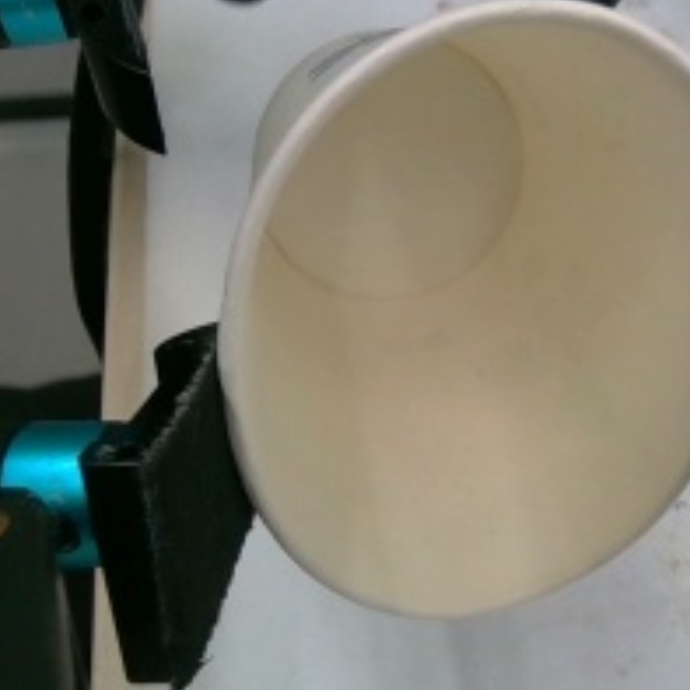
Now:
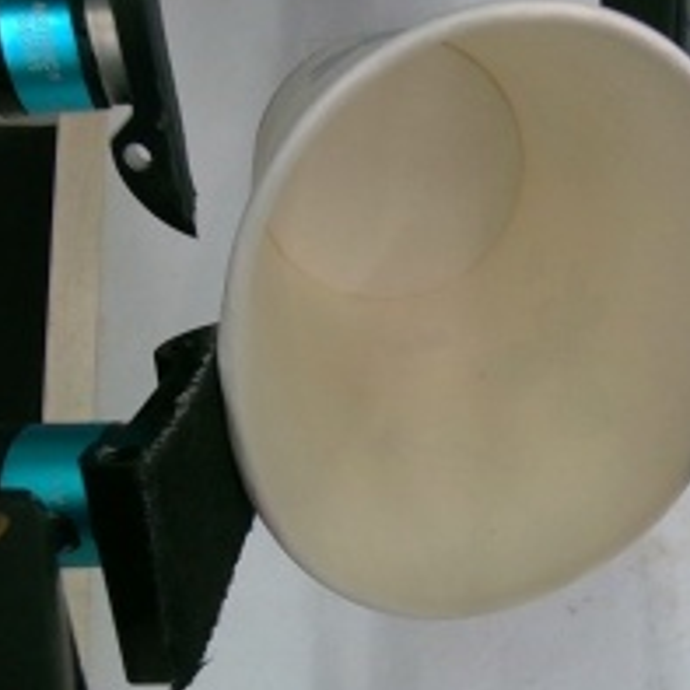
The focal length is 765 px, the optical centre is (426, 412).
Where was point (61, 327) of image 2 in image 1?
hidden
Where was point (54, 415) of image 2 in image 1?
hidden
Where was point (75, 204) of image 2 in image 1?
[120, 387]
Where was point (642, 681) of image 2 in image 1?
out of view
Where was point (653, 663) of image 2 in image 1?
out of view
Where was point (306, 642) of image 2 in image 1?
out of view
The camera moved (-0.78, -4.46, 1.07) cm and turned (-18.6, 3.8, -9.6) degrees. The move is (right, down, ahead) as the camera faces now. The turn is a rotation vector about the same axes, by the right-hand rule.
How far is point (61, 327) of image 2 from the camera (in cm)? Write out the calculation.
Match in image 1: hidden, so can't triangulate
Depth ~ 20.1 cm
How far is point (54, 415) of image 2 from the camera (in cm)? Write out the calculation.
Match in image 1: hidden, so can't triangulate
Depth ~ 19.5 cm
